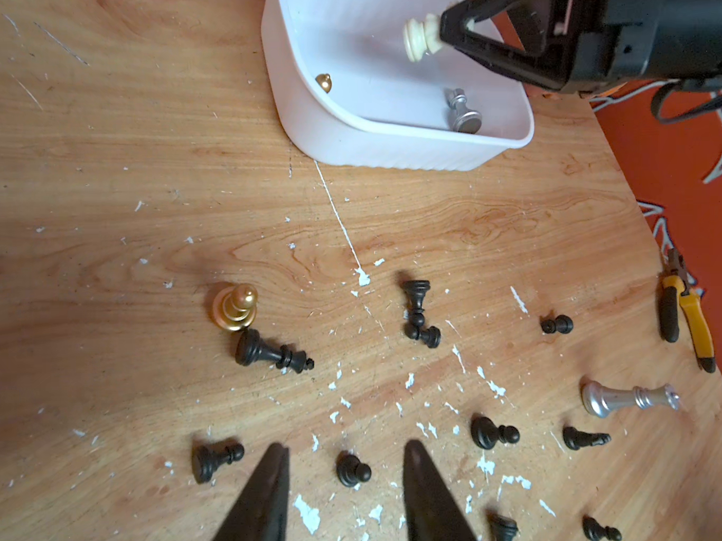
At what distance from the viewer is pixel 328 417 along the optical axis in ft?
0.726

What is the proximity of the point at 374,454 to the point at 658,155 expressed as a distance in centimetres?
68.4

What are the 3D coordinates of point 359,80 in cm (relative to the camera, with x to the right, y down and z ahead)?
(-0.1, -16.4, 32.1)

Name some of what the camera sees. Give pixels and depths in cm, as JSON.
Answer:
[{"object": "black pawn", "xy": [353, 470], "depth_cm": 20.7}]

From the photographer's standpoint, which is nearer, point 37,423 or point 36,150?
point 37,423

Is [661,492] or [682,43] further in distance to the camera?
[661,492]

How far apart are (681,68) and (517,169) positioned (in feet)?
0.819

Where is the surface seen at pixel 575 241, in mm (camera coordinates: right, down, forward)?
(259, -34, 443)

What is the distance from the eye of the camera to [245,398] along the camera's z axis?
7.85 inches

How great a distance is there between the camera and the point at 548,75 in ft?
0.654

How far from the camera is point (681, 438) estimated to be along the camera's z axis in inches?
16.77

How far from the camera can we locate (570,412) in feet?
1.117

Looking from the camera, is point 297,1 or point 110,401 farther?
point 297,1

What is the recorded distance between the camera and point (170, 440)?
17.5 centimetres

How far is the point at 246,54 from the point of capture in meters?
0.269

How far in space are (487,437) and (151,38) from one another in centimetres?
35.4

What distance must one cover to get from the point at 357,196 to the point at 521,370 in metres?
0.202

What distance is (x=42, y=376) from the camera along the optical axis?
157mm
